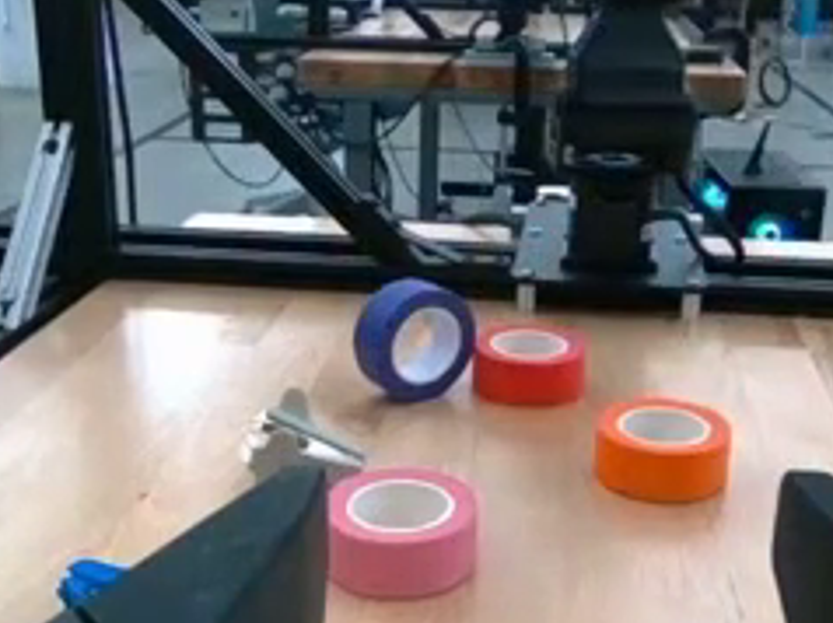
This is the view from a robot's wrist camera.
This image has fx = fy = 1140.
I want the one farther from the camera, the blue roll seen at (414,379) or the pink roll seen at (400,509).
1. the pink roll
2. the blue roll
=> 2
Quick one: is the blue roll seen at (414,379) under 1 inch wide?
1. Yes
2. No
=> 2
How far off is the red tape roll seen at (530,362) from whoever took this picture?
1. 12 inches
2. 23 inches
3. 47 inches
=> 2
